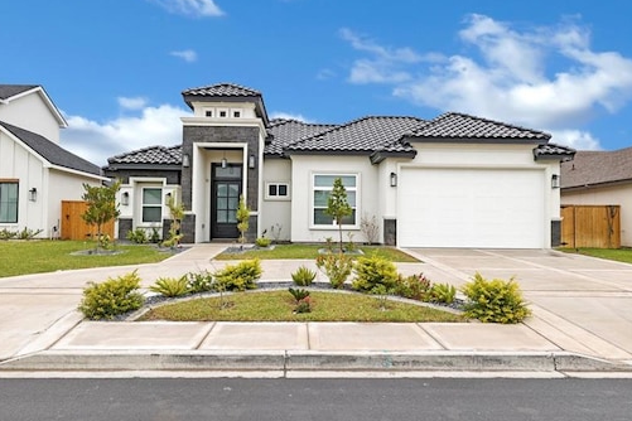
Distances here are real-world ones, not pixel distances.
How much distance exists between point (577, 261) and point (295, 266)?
28.8 feet

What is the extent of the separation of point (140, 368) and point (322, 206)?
13.0 metres

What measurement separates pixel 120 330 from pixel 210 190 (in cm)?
1303

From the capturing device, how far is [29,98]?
80.0ft

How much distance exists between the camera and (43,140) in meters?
23.7

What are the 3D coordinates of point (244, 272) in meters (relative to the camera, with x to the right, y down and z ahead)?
(-1.35, 1.17, 8.05)

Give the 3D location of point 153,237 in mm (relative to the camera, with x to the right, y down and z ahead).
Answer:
(-6732, 1120, 17779)

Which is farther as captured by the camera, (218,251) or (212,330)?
(218,251)

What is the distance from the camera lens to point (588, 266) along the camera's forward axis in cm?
1216

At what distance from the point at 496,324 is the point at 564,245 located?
49.2 feet

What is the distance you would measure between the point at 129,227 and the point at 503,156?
1583cm

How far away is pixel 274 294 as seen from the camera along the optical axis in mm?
7644

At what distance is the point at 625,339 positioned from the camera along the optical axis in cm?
565

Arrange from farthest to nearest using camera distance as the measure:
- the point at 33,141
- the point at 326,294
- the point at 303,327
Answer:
the point at 33,141 → the point at 326,294 → the point at 303,327

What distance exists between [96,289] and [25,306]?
155 cm

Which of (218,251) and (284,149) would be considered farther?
(284,149)

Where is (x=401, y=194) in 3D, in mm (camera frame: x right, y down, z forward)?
(3232, -596, 16370)

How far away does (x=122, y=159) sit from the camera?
18.9 m

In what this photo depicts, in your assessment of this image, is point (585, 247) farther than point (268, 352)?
Yes

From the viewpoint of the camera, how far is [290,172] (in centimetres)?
1838

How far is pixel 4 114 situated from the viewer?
22356 mm

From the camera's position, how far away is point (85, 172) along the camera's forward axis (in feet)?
75.5

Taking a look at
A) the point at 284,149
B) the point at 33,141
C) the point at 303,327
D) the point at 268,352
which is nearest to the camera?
the point at 268,352
